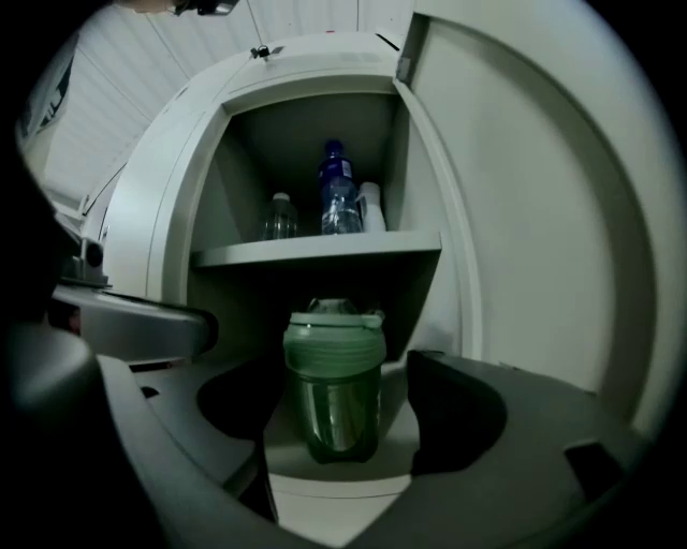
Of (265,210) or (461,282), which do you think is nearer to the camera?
(461,282)

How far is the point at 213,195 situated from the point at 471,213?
297 mm

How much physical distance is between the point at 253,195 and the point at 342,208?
205 mm

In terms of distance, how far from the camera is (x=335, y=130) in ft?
0.781

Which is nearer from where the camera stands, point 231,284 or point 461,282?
point 461,282

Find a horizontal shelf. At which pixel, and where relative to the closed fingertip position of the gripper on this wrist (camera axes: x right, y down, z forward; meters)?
(317, 248), offset (-0.019, -0.077, 0.046)

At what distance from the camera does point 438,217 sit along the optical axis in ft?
0.492

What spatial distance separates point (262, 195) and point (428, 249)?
35.4cm

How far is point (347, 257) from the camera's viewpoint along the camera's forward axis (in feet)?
0.542

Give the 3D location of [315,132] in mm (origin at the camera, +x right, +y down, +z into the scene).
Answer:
(-53, -258, 239)

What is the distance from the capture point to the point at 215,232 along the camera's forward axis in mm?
192

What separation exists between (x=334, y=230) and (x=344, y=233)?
1.5cm

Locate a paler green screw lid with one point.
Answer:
(335, 369)

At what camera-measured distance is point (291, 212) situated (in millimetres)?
344

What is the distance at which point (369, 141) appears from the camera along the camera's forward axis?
26.5 centimetres

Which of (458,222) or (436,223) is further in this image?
(436,223)

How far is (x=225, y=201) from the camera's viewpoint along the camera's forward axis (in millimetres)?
209

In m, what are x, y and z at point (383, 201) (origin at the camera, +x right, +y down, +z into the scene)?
(0.093, -0.169, 0.355)

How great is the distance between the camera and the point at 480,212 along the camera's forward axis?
0.087 meters
